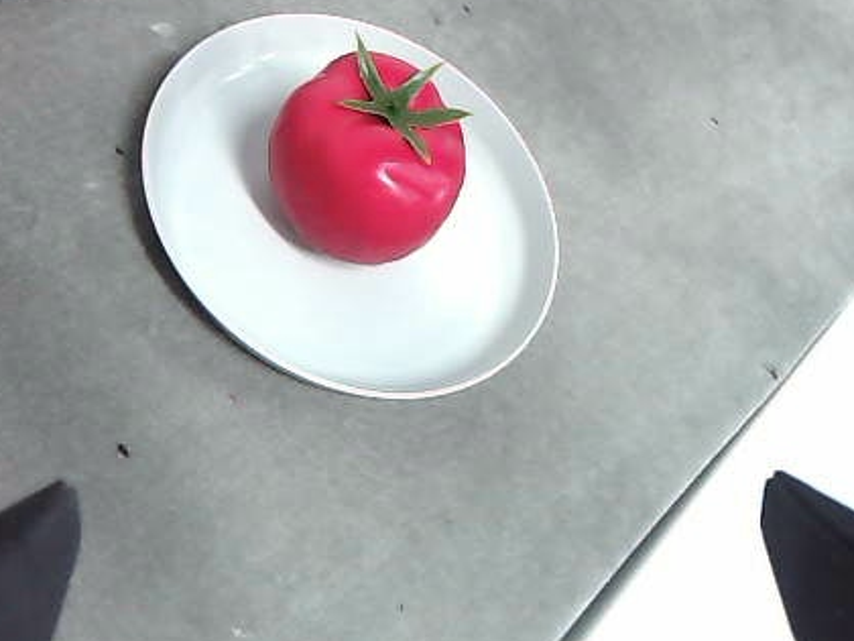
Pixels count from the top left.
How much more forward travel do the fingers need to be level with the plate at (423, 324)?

About 25.6 centimetres

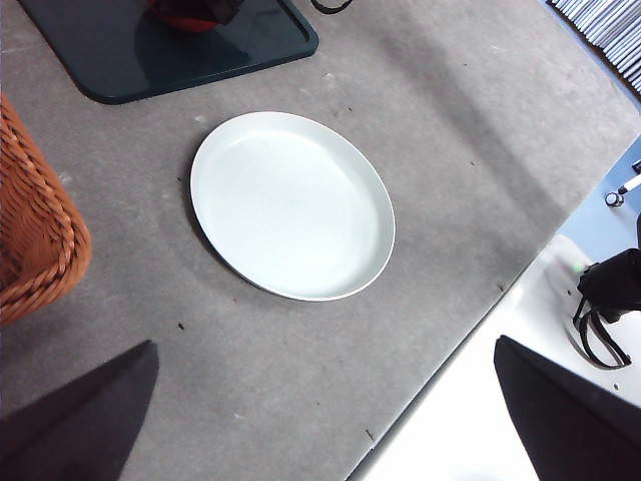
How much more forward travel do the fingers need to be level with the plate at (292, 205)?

About 28.5 centimetres

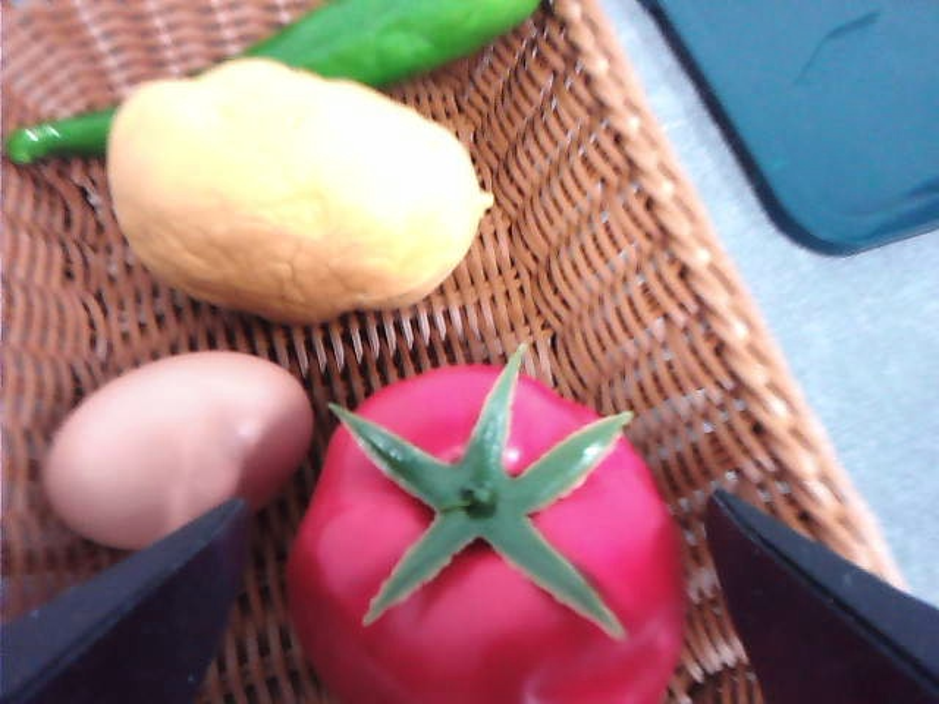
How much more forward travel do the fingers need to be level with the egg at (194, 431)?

About 3.1 centimetres

